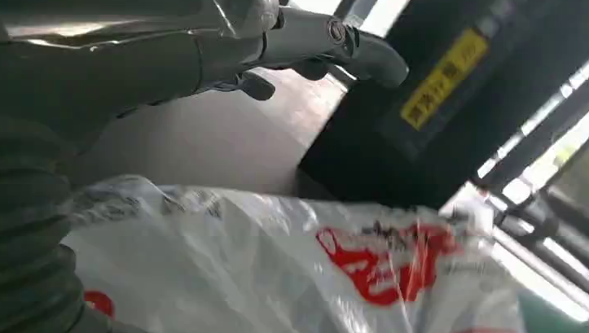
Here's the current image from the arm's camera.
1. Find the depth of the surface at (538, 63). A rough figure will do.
0.26 meters
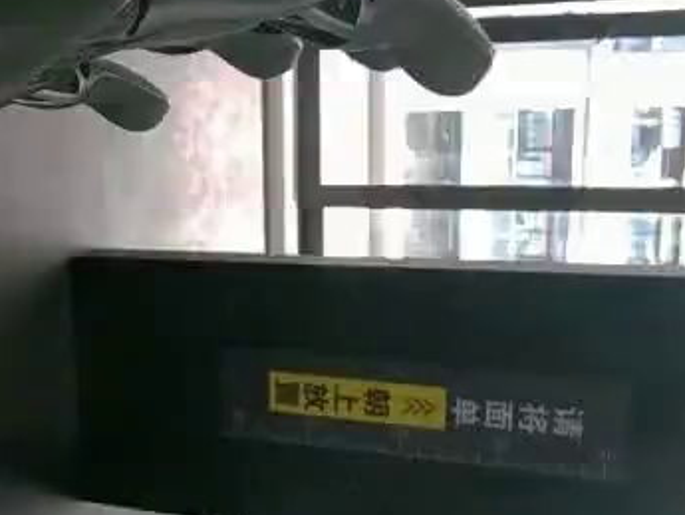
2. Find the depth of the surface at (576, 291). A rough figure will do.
0.41 meters
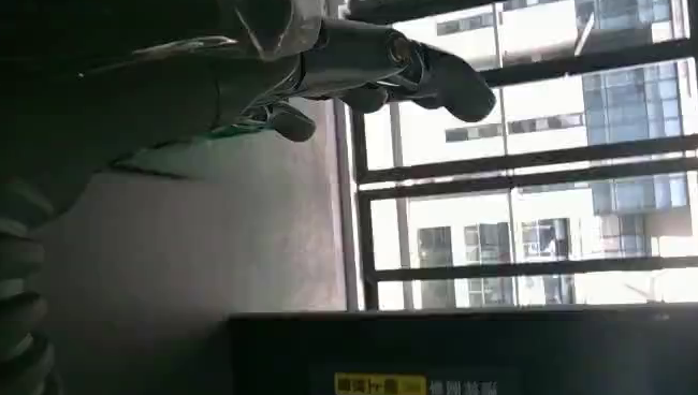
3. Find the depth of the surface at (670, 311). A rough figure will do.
0.36 meters
